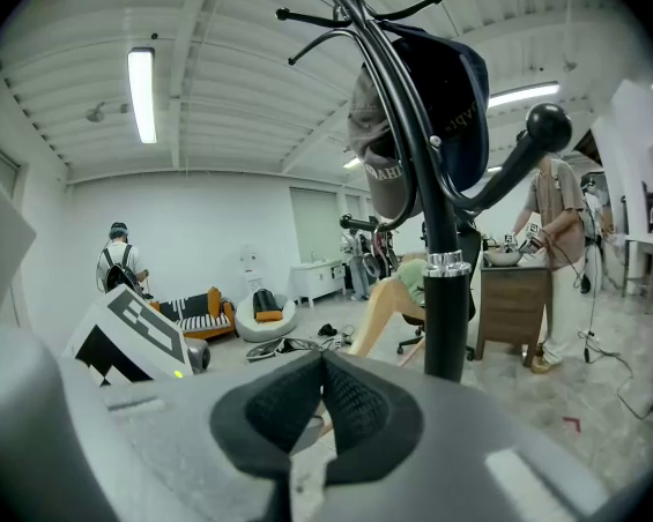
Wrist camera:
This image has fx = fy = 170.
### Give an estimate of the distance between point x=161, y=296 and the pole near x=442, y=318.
~3.32 m.

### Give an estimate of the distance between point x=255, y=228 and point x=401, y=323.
~2.87 m.

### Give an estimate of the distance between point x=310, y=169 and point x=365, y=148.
~4.02 m.

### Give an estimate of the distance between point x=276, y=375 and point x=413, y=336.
~2.02 m.

